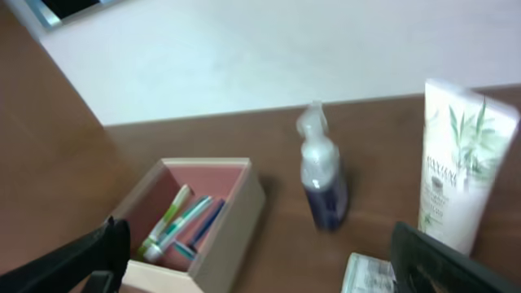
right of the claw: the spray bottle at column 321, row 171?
Yep.
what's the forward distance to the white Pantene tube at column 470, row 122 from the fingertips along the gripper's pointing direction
10.9 centimetres.
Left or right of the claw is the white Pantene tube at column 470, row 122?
Right.
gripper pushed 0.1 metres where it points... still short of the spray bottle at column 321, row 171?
Yep.
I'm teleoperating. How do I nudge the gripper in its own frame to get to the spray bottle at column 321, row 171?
7.5 centimetres to the right, then 9.0 centimetres down, then 20.7 centimetres forward.
